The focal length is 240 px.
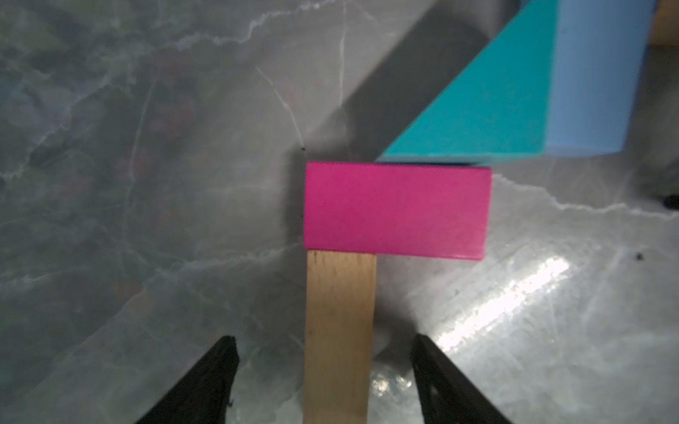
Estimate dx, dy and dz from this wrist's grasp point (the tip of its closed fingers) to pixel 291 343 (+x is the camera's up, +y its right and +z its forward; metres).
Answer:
(-0.003, -0.017, 0.008)

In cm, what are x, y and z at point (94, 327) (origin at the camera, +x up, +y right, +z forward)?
(-5.2, -11.3, 11.3)

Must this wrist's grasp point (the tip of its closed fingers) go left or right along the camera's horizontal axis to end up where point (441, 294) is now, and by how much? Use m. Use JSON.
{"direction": "right", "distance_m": 0.044}

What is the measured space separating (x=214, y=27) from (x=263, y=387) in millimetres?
145

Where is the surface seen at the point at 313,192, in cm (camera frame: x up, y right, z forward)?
(0.6, -0.6, 7.7)

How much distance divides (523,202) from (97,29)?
7.29 inches

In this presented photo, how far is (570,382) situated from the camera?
0.298ft

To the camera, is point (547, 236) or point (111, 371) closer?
point (547, 236)

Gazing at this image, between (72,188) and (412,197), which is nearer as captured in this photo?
(412,197)

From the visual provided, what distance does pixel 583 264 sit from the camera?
0.087m

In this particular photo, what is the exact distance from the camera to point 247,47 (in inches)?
3.72

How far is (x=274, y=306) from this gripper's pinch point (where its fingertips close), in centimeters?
2.8

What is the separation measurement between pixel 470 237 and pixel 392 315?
0.143 ft

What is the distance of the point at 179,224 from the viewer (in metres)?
0.104

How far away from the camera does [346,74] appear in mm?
91

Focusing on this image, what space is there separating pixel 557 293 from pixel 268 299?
0.371 ft

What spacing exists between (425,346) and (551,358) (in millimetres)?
52

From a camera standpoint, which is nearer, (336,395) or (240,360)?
(336,395)

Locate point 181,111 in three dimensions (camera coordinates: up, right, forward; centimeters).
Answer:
(4.0, -6.3, 10.0)

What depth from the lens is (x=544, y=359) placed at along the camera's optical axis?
0.300 feet

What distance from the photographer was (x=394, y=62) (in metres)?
0.088

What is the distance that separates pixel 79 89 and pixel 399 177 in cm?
14.1

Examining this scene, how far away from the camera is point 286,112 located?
9.5cm

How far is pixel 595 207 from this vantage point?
0.279ft

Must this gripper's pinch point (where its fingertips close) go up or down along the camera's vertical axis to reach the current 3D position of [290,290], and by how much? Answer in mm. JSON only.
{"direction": "up", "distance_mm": 20}
